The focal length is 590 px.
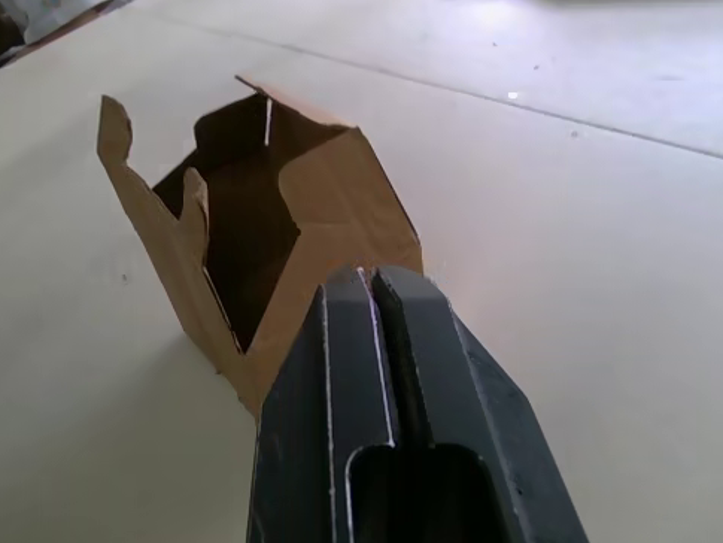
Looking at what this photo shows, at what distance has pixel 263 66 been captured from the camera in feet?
1.491

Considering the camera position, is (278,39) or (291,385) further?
(278,39)

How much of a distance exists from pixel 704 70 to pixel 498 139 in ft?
0.353

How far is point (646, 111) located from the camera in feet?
0.972

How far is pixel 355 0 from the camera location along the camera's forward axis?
502 millimetres

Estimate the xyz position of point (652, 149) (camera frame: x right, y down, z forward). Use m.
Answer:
(0.134, -0.056, 0.276)

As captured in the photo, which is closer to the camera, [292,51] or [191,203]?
[191,203]

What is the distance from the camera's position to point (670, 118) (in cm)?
28.7

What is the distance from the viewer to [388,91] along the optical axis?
382 millimetres

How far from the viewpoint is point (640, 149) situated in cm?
27.9

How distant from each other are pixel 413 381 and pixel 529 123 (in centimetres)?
28.3

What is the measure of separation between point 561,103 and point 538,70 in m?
0.041

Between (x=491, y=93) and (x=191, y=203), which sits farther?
(x=491, y=93)

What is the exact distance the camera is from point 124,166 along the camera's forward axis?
0.641ft

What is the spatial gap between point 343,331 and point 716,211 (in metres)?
0.225

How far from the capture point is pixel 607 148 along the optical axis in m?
0.287

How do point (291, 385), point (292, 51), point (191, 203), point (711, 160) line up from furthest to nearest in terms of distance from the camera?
point (292, 51) > point (711, 160) > point (191, 203) > point (291, 385)

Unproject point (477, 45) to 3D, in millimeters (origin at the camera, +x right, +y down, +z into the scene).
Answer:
(78, -153, 396)

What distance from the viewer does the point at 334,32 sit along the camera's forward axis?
18.35 inches

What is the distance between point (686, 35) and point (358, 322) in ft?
1.129

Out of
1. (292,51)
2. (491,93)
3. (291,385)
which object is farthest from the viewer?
(292,51)

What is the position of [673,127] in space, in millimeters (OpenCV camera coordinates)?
(147, -68, 283)

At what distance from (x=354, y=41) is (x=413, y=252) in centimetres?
32.9
